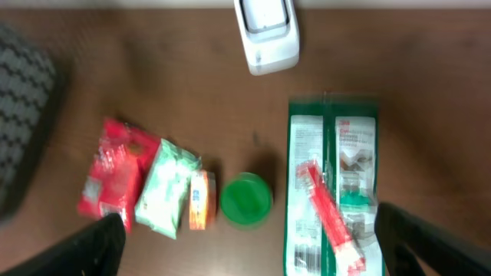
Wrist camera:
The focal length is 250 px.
Query: With the barcode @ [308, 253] as the fixed target, is the green lid moved down or up in the image?
A. up B. down
Result: B.
Query: Compared with 110 millimeters, is the green lid wider?
A. No B. Yes
Result: A.
